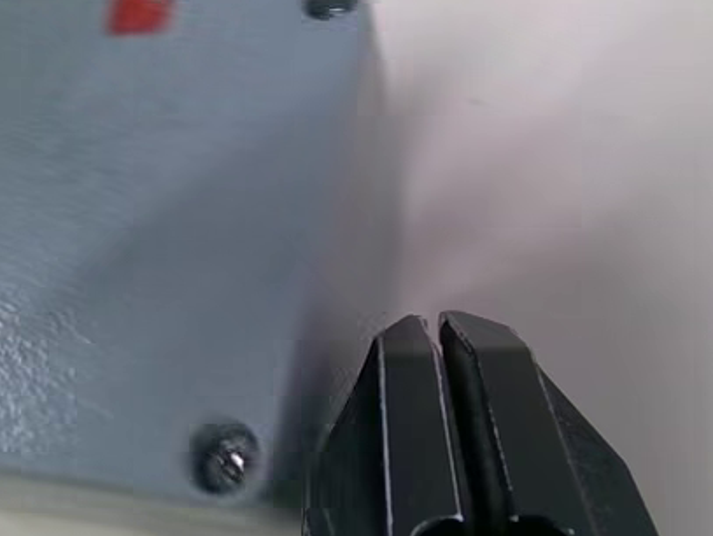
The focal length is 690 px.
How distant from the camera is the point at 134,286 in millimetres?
82

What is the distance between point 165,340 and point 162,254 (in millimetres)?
11

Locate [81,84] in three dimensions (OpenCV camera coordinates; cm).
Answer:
(-3.8, -2.5, 9.7)

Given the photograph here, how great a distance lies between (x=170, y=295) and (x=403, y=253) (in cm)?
5.1

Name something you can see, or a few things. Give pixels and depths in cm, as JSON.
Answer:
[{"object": "lid", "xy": [79, 205], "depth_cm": 8.6}]

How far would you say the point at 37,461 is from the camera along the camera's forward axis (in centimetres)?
7.1

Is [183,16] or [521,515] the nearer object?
[521,515]

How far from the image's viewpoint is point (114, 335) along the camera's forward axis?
0.259 ft

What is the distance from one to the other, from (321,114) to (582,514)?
5.4 cm

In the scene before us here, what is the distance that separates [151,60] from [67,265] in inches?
1.34

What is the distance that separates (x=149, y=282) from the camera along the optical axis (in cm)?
8.2

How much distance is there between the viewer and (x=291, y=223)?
0.079 meters

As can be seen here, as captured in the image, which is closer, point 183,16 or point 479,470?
point 479,470

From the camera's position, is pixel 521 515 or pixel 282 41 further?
pixel 282 41

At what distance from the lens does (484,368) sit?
76mm

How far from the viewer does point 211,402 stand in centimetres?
7.1

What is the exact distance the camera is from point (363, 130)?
0.298ft

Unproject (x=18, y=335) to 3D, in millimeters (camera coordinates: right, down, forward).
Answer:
(-39, 8, 78)
